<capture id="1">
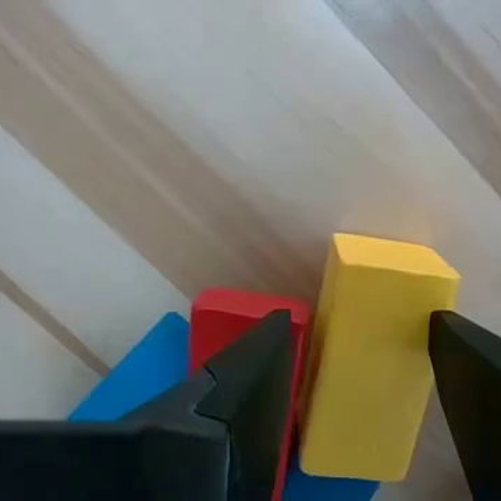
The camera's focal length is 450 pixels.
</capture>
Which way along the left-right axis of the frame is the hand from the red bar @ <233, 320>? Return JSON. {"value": "right"}
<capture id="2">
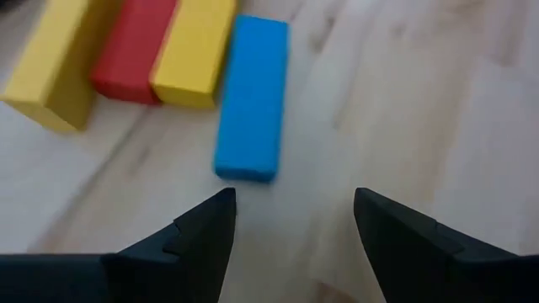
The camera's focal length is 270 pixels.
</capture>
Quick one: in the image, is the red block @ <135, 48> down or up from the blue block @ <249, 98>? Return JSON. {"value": "up"}
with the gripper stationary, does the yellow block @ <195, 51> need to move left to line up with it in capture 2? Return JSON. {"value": false}
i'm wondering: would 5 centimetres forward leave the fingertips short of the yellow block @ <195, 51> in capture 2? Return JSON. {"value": false}
